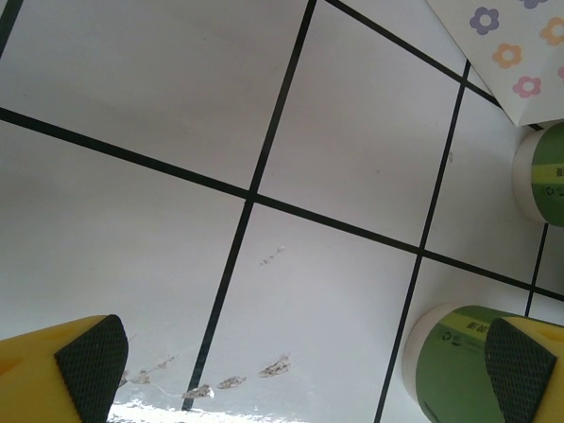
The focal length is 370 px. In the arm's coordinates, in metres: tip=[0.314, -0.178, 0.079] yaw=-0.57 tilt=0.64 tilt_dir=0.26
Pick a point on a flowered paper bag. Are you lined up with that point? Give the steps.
Flowered paper bag: pixel (527, 26)
Spot straight below the gripper: (228, 277)
Gap right in the image ≈ 0.137 m
Gap up in the image ≈ 0.118 m
Image right, in the arm's axes = (cos(yaw), sin(yaw)) = (cos(-0.57), sin(-0.57)) = (0.842, -0.540)
Image up, in the arm's axes = (-sin(yaw), cos(yaw)) = (0.540, 0.842)
Move = gap right · image right + gap up · image up = 0.137 · (0.842, -0.540) + 0.118 · (0.540, 0.842) = (0.179, 0.025) m
Goal = tip + move = (0.314, -0.178) + (0.179, 0.025) = (0.493, -0.153) m
Distance to move = √(0.179² + 0.025²) = 0.181 m
Lined up (within 0.02 m)? 0.181 ≥ 0.02, so no
